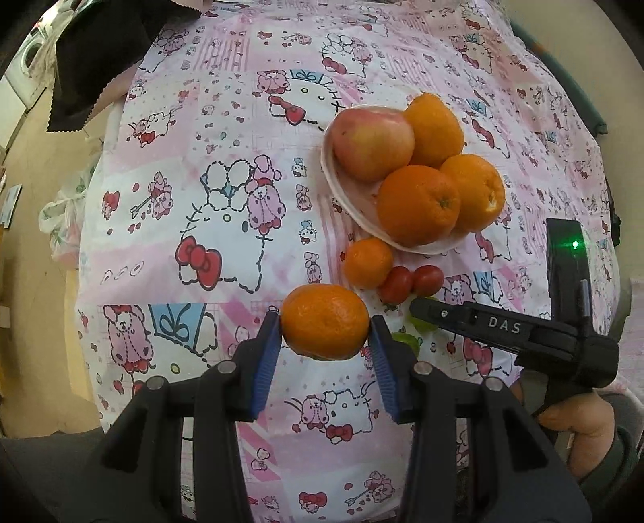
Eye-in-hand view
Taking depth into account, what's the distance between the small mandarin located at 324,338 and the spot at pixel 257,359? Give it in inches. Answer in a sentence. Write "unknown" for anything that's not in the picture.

The distance from the small mandarin located at 324,338 to the spot at pixel 257,359 is 1.4 in.

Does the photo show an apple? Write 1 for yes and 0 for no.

1

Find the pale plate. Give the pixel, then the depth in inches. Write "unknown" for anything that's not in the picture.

342,193, 9.0 in

